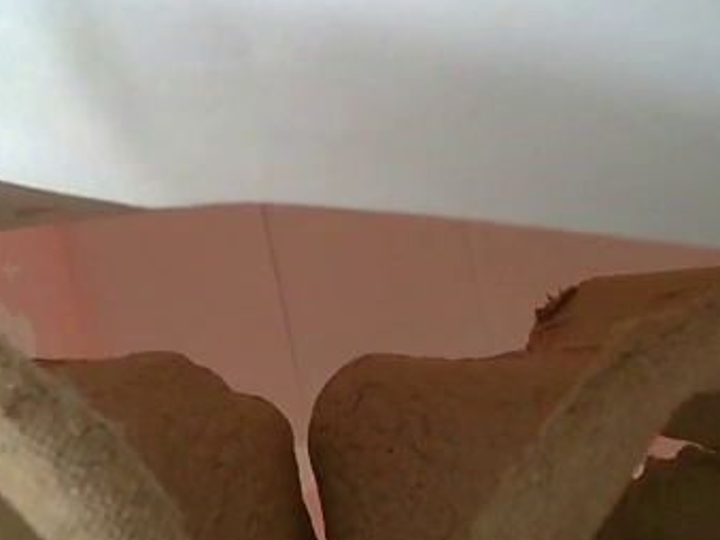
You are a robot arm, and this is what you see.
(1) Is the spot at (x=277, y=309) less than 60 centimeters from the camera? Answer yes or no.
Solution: yes
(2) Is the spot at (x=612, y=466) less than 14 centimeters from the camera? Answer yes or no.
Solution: yes
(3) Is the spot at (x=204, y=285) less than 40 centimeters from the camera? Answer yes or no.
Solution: yes
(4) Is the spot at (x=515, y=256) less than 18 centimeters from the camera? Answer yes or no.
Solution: no
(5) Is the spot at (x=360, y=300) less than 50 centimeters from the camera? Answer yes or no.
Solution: yes
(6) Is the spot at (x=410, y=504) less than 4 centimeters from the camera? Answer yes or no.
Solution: no
